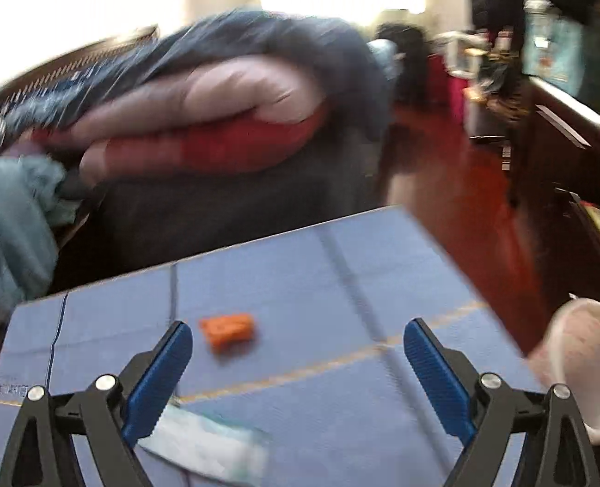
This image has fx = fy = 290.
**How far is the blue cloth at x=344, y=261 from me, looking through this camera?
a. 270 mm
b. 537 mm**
a.

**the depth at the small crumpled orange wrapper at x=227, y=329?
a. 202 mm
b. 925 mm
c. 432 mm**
a.

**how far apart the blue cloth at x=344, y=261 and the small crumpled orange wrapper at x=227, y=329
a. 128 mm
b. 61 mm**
a.

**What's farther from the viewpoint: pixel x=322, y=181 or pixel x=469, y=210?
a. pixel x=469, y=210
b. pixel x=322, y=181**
a.

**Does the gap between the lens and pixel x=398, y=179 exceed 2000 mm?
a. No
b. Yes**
a.

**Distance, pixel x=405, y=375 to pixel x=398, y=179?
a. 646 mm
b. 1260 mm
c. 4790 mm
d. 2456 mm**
b.

